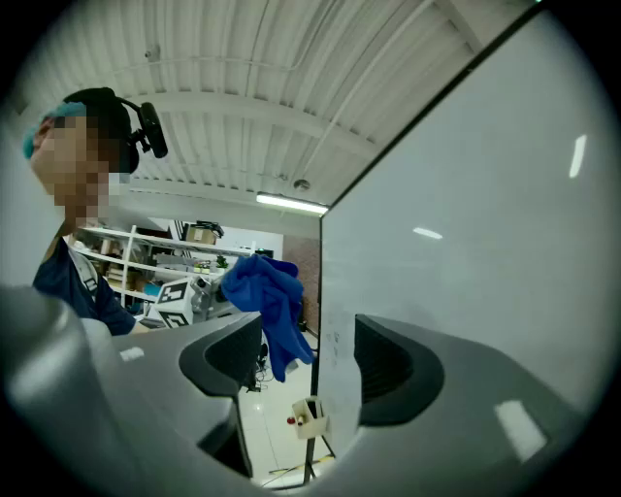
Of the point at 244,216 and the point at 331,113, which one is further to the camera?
the point at 244,216

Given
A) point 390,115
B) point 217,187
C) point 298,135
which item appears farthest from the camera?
point 217,187

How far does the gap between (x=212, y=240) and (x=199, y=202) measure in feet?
3.852

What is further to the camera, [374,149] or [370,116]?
[374,149]

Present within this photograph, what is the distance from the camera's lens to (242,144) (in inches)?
57.71

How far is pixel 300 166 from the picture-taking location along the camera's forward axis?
5.902 feet

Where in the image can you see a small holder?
(309, 416)

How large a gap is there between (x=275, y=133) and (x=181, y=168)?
5.418ft

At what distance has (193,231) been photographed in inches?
70.75

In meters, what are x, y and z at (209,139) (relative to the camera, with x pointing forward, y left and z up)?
(1.348, 1.165, 1.248)

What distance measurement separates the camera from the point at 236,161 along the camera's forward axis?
1718mm

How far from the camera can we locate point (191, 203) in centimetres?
240.1

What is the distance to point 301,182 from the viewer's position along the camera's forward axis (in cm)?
203.5

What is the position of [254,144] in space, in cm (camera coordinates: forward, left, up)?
(147.7, 60.5, 116.3)

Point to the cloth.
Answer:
(267,291)

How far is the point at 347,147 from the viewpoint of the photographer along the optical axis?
1455 mm

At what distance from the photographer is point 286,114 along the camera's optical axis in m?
1.128

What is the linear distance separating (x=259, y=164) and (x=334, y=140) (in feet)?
3.300

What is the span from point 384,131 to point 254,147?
4.785ft

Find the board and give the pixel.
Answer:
[467, 193]
